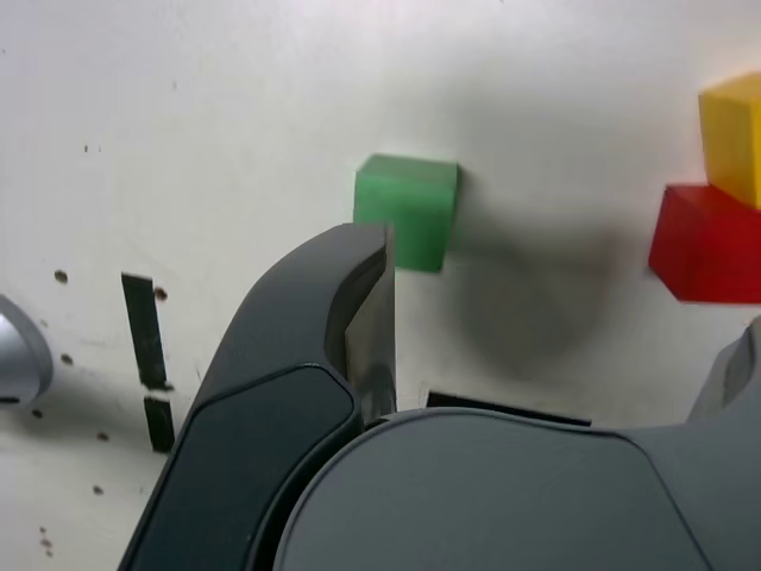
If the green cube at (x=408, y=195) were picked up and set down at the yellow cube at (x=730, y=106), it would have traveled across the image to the right.
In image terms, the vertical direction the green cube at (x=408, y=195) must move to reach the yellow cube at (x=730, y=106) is up.
